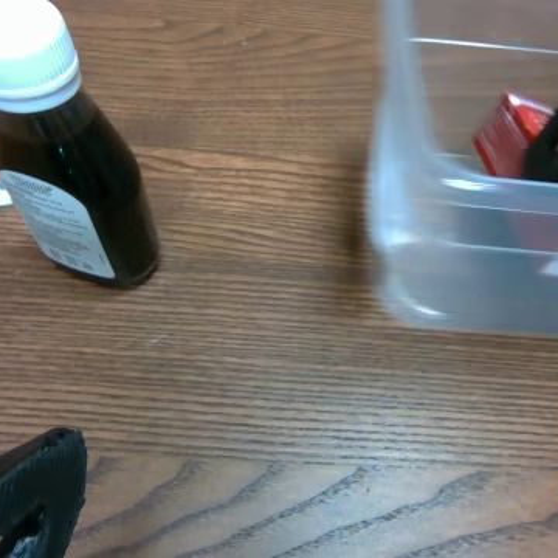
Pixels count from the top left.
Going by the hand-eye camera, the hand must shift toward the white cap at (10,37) up.
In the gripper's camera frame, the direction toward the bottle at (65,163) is up.
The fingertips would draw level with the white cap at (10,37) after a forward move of 80 millimetres.
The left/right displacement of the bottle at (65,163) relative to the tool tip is 84 millimetres to the left.
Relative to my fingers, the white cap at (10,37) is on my left.
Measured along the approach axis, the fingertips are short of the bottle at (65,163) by 92 millimetres.
